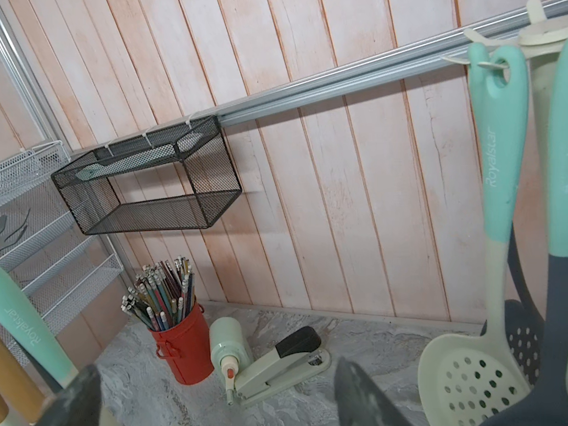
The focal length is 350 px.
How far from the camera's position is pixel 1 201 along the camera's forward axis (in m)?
0.565

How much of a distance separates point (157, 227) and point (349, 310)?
37.6 centimetres

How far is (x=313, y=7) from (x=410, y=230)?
0.331m

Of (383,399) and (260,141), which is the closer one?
(383,399)

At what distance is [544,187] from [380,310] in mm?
479

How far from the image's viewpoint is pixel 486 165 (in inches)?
8.93

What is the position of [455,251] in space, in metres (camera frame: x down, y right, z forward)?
(0.048, 0.238, 0.560)

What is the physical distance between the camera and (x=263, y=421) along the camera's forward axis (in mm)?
536

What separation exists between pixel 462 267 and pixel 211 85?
464 millimetres

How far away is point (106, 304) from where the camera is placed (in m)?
0.800

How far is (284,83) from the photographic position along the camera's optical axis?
531 millimetres

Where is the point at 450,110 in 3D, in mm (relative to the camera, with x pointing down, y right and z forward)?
(-123, 203, 473)

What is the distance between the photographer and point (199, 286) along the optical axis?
834mm

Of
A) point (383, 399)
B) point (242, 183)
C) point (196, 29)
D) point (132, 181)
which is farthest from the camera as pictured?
point (132, 181)

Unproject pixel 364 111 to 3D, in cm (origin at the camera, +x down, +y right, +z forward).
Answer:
(-13.5, 10.8, 51.2)

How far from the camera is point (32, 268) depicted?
2.101 feet

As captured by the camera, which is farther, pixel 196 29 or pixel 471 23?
pixel 196 29

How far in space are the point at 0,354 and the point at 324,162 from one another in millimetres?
464

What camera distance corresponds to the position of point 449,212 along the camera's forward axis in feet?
1.757

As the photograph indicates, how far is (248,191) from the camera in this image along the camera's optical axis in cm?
65.2

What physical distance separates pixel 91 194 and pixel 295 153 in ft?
1.452

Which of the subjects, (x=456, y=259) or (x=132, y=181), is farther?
(x=132, y=181)

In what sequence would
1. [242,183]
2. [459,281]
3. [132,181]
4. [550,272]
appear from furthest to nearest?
[132,181]
[242,183]
[459,281]
[550,272]
